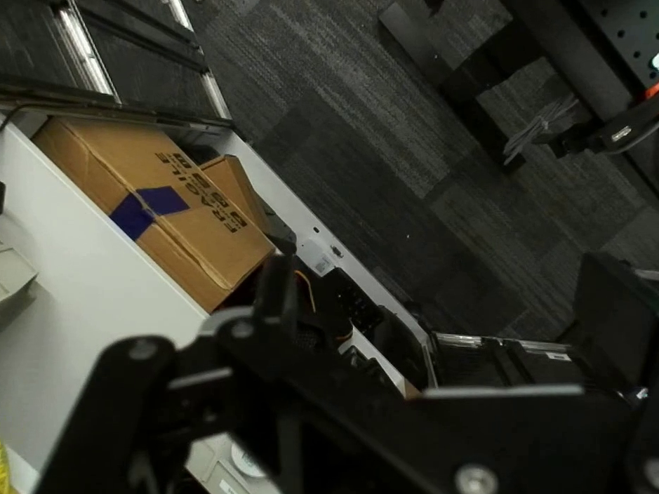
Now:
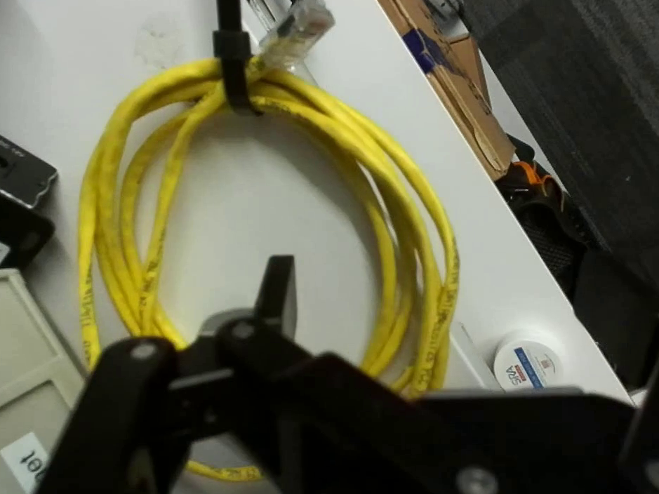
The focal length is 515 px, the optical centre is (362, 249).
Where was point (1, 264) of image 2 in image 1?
out of view
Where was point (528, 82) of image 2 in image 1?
[309, 171]
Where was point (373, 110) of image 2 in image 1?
[92, 274]
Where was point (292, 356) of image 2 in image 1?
on the gripper
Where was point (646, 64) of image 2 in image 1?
[397, 144]
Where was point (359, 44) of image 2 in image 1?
[68, 226]
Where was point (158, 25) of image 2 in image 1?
out of view
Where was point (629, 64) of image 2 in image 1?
[384, 146]
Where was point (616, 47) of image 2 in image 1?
[371, 134]
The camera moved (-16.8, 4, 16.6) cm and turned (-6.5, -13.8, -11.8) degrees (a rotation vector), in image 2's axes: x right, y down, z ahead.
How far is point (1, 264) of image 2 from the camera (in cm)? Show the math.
Match in image 1: out of view, so can't triangulate
Estimated depth ≈ 21.1 cm
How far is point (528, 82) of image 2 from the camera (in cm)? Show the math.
Match in image 1: (309, 171)
Lens distortion: small
Without the rotation = (309, 171) rotated by (6.5, 13.8, 11.8) degrees = (457, 113)
Shift in x = 457 - 528 = -71 px
Pixels from centre = 457 - 362 = 95 px
Depth = (focal length · move right - pixels from centre · move ahead) / shift = (515 · (-16.8) - 95 · 16.6) / (-71) = (-8652 - 1577) / (-71) = -10229 / (-71) = 144.1 cm
